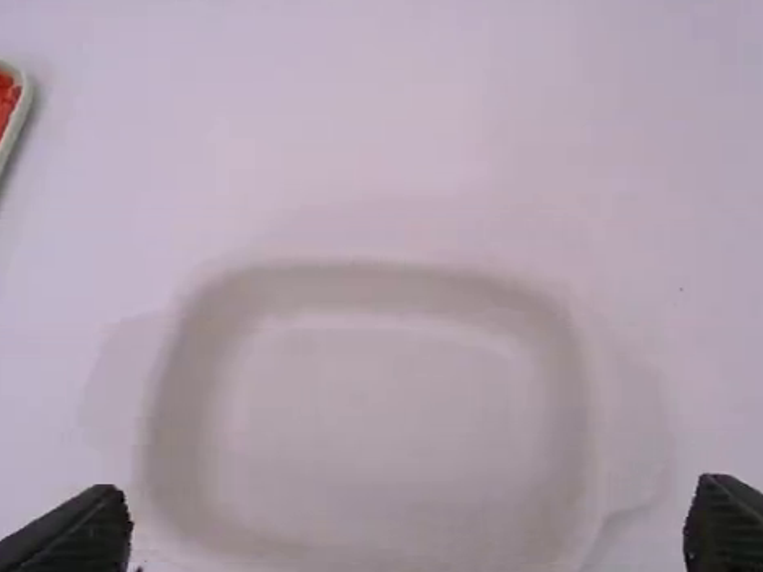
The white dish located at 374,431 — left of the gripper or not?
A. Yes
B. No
A. Yes
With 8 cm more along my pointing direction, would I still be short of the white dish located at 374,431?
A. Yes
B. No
A. Yes
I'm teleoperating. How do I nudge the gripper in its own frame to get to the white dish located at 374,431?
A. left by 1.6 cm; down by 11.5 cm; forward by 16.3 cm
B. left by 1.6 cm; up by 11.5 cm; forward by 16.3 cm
A. left by 1.6 cm; down by 11.5 cm; forward by 16.3 cm
